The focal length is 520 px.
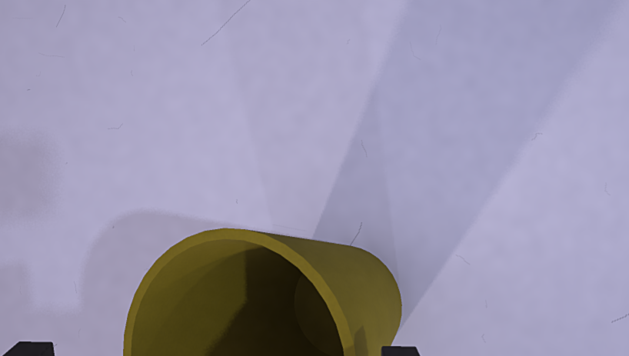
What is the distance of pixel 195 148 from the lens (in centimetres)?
26.1

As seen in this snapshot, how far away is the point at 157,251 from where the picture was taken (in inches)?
10.49

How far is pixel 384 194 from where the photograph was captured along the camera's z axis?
222mm

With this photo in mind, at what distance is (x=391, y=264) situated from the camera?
0.219 meters

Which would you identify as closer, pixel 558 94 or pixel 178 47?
pixel 558 94

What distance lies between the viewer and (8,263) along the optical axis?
308mm

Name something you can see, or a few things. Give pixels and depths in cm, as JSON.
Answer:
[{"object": "cup", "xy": [262, 304], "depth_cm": 21.0}]

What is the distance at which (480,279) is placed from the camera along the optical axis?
8.06 inches

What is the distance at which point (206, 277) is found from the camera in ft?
0.564

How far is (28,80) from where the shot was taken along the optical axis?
0.310 metres

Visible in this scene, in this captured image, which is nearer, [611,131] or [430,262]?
[611,131]

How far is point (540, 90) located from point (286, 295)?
134 millimetres

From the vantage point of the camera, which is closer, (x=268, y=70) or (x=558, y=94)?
(x=558, y=94)

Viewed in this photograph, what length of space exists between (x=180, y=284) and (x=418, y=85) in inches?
4.97

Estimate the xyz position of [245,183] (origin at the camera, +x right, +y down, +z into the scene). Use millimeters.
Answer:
(-33, 3, 249)

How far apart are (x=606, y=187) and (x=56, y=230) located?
0.277 metres

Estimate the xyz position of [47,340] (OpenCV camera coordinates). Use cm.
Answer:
(-15.1, 9.2, 29.3)

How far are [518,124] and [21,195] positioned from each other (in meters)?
0.277
